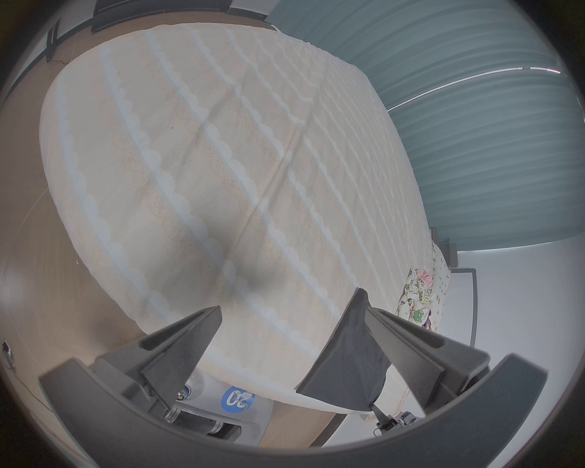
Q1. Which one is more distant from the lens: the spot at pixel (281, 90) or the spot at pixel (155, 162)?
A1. The more distant is the spot at pixel (281, 90).

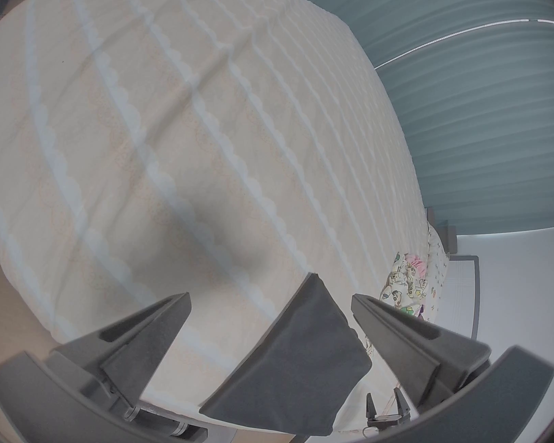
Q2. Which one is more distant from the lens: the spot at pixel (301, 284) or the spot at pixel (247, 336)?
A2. The more distant is the spot at pixel (301, 284).

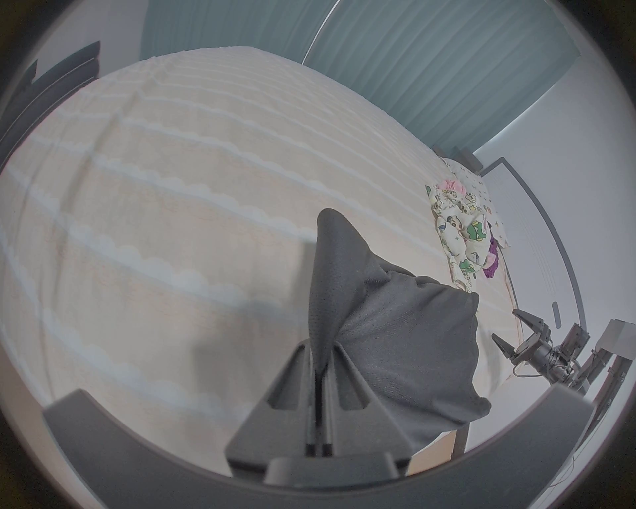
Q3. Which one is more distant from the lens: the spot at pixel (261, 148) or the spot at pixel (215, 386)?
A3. The more distant is the spot at pixel (261, 148).

